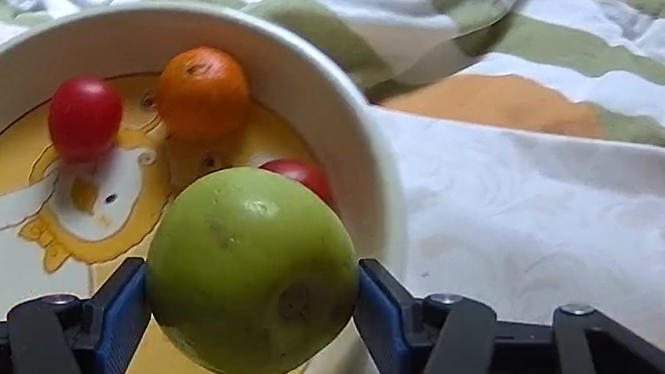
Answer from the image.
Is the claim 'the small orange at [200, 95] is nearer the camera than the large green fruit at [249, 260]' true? No.
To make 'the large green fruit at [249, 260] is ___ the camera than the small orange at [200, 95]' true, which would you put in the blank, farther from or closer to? Closer to.
